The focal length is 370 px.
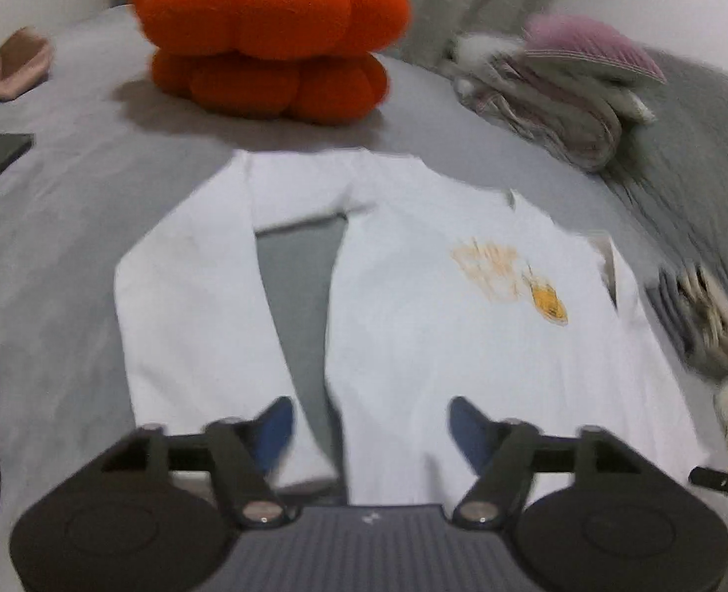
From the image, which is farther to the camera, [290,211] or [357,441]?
[290,211]

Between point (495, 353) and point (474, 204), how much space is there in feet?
0.744

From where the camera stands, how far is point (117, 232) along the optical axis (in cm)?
21.7

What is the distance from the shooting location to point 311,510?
0.196ft

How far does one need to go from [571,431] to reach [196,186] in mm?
352

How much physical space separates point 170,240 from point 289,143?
0.738 feet

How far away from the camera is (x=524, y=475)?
7.0 centimetres

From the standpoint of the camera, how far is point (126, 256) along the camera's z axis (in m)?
0.195

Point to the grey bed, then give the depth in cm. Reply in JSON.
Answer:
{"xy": [68, 205], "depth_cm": 21.4}

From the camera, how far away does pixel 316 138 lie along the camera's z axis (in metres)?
0.423

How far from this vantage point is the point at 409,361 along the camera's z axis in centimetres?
22.0

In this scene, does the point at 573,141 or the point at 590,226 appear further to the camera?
the point at 573,141

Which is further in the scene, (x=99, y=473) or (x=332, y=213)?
(x=332, y=213)

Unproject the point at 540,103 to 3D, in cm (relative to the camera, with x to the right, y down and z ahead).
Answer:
(51.5, -57.6, 88.9)

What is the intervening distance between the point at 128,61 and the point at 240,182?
1.755 feet

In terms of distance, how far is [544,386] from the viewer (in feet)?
0.795

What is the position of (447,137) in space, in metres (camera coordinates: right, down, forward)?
(0.151, -0.291, 0.619)

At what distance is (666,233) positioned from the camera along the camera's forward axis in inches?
29.52
